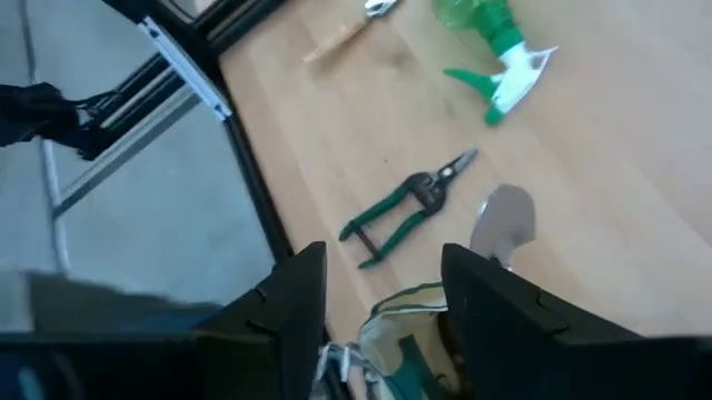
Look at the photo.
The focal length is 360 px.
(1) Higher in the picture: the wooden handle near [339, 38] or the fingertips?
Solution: In the picture, the wooden handle near [339, 38] appears higher than the fingertips.
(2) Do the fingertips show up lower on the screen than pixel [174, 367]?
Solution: No.
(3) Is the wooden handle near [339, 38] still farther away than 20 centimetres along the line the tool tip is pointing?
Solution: yes
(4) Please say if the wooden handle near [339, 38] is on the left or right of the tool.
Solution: Left, I think.
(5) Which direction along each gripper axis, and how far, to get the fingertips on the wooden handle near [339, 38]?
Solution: Move the gripper 3.0 centimetres left, 8.5 centimetres up and 40.7 centimetres forward.
